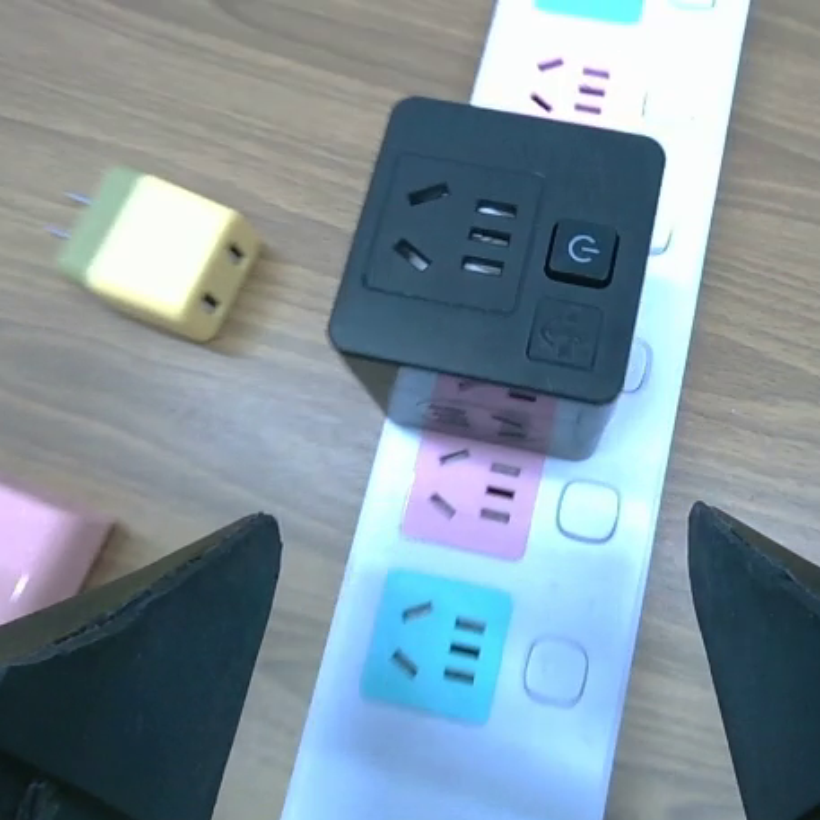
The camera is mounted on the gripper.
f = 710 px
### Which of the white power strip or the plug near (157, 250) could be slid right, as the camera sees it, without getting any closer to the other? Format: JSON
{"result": "the white power strip"}

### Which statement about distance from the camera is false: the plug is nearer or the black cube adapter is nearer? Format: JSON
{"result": "the plug is nearer"}

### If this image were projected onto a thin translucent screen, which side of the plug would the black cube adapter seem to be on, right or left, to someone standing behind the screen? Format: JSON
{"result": "left"}

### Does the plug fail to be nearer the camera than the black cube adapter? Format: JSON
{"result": "yes"}

